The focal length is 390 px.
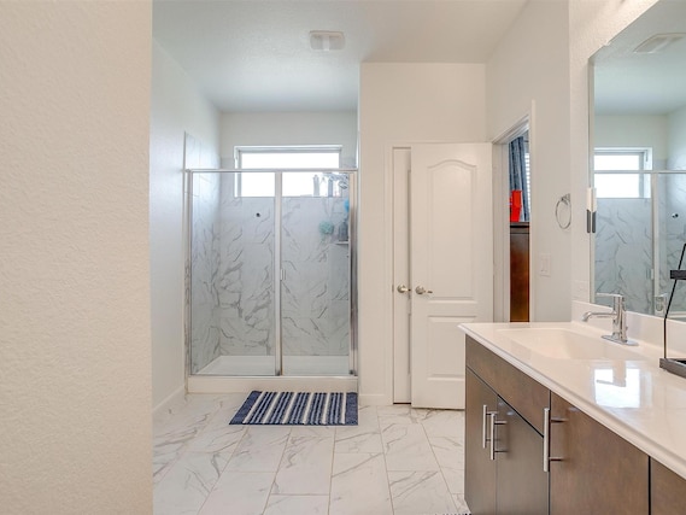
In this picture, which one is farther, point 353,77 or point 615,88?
point 353,77

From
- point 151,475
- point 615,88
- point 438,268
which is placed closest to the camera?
point 151,475

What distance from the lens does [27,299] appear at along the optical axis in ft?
1.89

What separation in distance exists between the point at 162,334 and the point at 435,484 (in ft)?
7.19

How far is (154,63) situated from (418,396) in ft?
10.2

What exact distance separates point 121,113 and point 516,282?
2.83 metres

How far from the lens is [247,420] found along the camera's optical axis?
2.75 metres

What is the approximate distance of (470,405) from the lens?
163cm

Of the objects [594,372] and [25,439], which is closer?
[25,439]

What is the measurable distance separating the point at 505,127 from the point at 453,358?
1.71 meters

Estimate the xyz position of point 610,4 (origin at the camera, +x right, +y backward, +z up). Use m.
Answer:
(1.11, -1.55, 1.05)

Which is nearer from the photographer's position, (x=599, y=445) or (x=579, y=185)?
(x=599, y=445)

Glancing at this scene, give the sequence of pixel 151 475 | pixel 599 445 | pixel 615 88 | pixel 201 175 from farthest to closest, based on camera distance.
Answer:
1. pixel 201 175
2. pixel 615 88
3. pixel 151 475
4. pixel 599 445

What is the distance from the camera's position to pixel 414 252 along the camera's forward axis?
292 centimetres

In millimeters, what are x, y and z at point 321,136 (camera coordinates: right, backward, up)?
(-233, -4255, 1328)

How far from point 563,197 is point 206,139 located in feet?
10.7

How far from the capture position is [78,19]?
26.8 inches

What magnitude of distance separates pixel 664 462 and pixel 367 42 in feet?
9.50

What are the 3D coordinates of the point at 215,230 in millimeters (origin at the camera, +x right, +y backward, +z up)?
(-1195, -3670, 249)

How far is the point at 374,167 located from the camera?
9.99 ft

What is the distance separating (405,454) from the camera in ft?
7.37

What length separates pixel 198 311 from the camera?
350 centimetres

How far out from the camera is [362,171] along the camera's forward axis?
10.0ft
